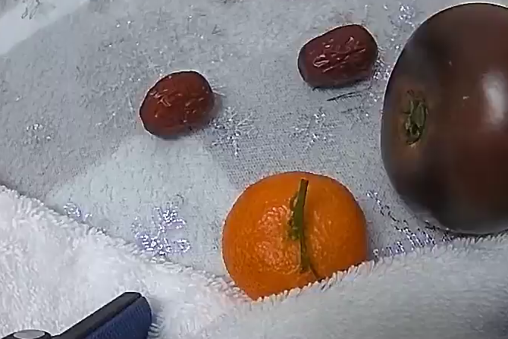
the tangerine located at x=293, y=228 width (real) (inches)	1.6
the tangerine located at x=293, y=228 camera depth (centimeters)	14.5
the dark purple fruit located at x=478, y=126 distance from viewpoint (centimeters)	13.7
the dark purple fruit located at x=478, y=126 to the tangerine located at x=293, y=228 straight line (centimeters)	5.4
